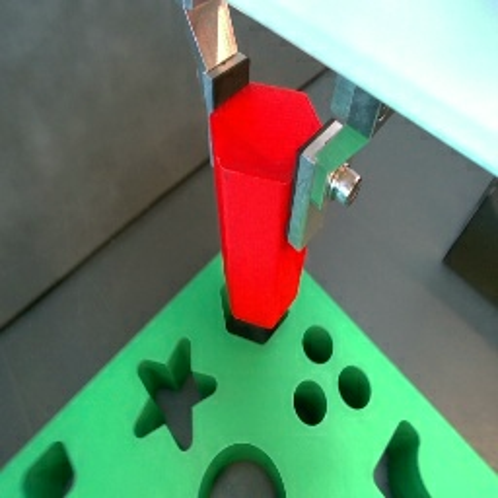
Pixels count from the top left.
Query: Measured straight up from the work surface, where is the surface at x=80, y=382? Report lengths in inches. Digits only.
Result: 0
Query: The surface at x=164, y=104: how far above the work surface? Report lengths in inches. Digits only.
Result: 2
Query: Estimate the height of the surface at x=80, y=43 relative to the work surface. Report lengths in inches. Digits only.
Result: 4
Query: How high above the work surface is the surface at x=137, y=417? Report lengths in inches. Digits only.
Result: 2
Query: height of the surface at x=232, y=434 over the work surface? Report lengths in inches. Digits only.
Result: 2
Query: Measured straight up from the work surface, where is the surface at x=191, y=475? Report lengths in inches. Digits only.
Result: 2
